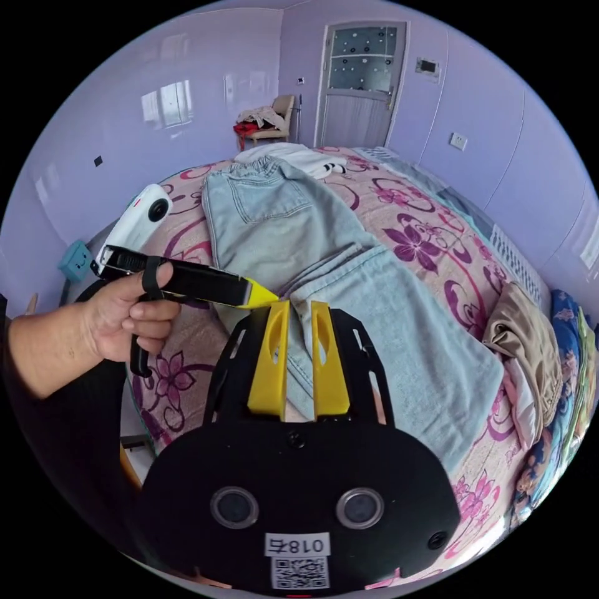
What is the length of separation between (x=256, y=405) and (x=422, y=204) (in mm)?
733

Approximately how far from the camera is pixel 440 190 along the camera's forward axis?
0.653 m

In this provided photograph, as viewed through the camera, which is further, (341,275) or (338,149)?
(338,149)

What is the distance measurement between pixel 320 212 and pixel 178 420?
1.362ft

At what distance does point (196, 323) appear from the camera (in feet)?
0.729

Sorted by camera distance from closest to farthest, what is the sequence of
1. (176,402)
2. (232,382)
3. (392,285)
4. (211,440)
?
(211,440) < (232,382) < (176,402) < (392,285)

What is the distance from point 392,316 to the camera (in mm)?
239

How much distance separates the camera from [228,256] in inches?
10.17

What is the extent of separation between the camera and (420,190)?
0.569 meters

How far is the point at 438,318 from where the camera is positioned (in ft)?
0.798

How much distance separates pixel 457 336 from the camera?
230 millimetres

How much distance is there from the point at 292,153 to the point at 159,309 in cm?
63.5

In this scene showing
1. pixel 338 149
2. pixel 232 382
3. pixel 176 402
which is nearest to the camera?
pixel 232 382

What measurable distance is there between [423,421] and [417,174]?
1.192 metres

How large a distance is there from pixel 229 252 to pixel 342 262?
0.182 metres

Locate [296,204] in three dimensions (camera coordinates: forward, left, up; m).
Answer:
(0.329, 0.004, 0.204)

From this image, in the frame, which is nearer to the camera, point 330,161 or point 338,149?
point 330,161

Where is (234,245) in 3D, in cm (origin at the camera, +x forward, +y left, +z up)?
(26.9, 10.5, 9.7)

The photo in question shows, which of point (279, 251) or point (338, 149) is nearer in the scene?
point (279, 251)

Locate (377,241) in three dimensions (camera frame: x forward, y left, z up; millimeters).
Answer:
(307, -150, 121)

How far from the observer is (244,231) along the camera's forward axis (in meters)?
0.289

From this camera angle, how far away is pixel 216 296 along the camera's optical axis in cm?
13.4

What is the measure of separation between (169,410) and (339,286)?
0.961 ft
